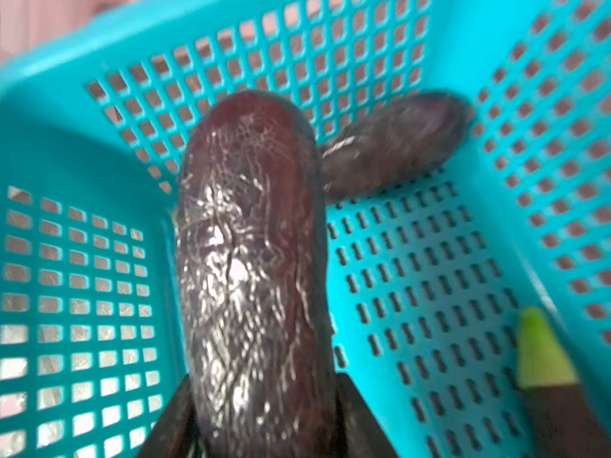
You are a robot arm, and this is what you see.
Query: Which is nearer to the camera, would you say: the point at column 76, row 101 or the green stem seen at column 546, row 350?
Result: The point at column 76, row 101.
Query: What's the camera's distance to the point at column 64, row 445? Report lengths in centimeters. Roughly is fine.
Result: ~12 cm.
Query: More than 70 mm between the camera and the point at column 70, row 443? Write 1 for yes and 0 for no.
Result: 1
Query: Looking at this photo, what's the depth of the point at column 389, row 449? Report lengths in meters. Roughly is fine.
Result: ~0.07 m.
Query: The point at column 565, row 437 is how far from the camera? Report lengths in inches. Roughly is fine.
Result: ~6 in.
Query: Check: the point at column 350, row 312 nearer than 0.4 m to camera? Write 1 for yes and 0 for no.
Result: 1
